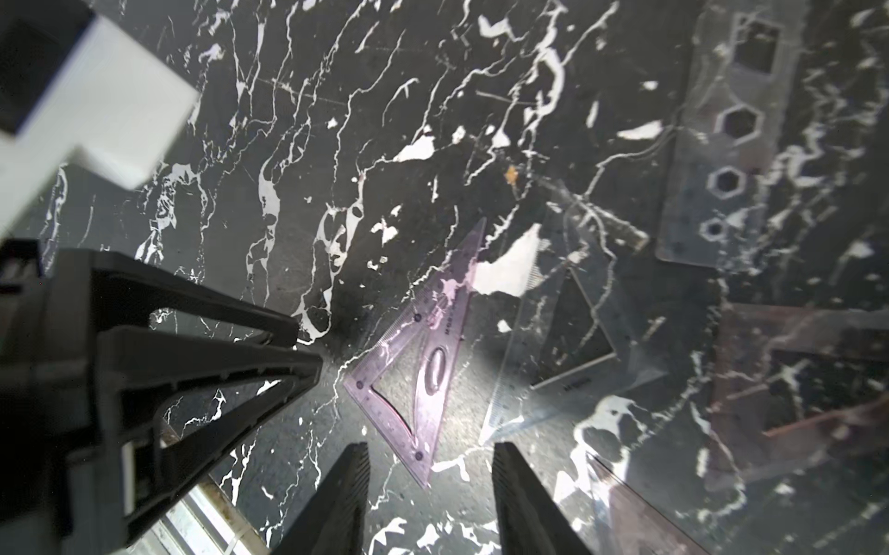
fingertips → the purple set square located at (423, 346) ... 0.070 m
